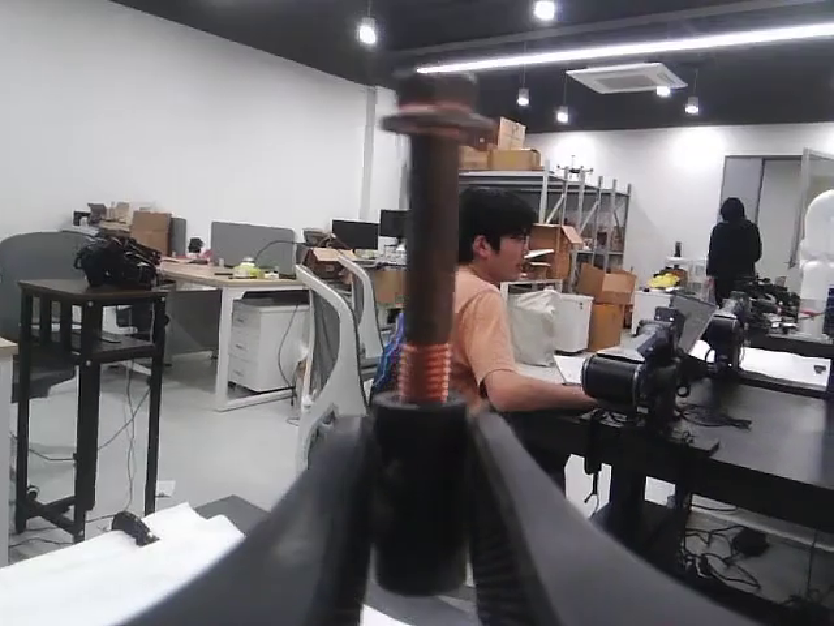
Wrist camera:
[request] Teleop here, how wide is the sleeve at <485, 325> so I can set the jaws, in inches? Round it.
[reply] 5
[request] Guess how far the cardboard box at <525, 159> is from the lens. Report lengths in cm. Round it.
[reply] 648
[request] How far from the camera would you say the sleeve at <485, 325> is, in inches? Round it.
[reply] 59
